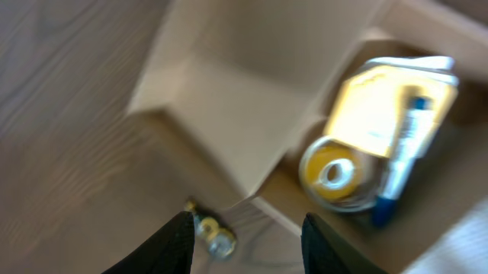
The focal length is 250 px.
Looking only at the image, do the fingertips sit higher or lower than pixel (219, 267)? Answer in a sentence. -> The fingertips are higher in the image.
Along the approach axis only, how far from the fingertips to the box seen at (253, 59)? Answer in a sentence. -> The along-axis distance from the fingertips to the box seen at (253, 59) works out to 23.3 centimeters.
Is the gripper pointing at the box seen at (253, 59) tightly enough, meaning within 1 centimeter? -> no
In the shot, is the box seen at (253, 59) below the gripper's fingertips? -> No.
